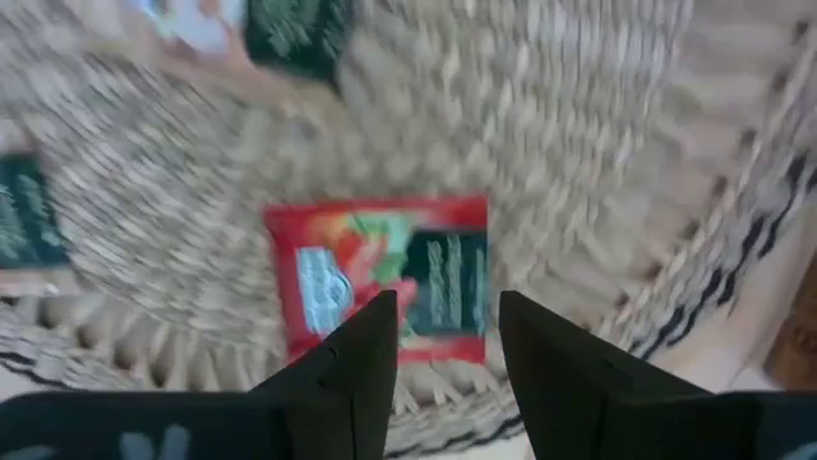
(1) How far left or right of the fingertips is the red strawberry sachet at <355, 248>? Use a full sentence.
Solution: To be in line with the red strawberry sachet at <355, 248>, the fingertips should slide 3.0cm left.
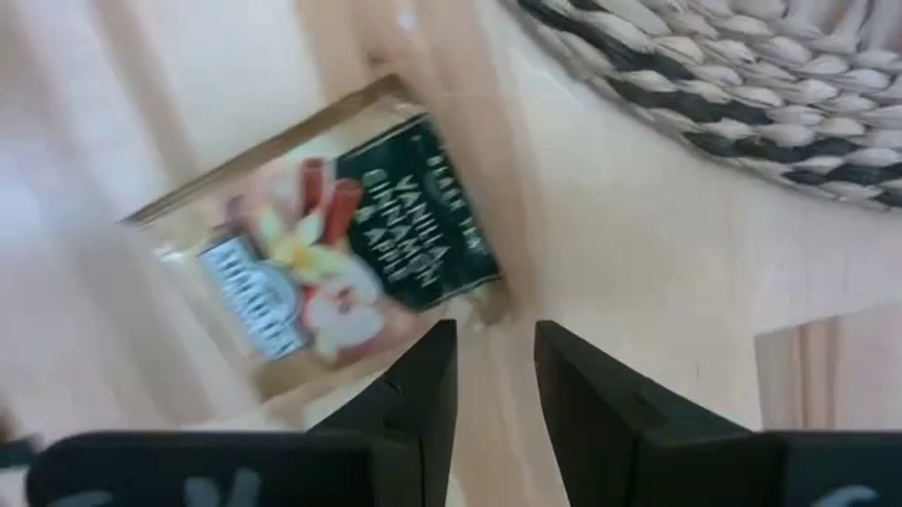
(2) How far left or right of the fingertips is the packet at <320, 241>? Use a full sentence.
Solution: To be in line with the packet at <320, 241>, the fingertips should slide 4.4cm left.
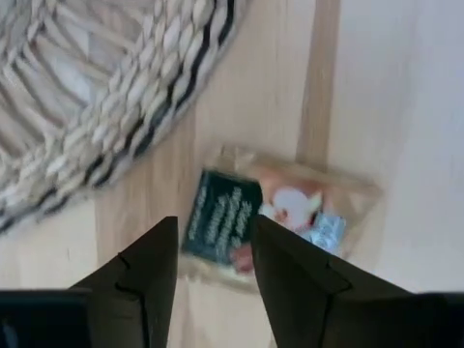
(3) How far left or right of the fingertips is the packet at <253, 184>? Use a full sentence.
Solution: To be in line with the packet at <253, 184>, the fingertips should slide 2.0cm right.
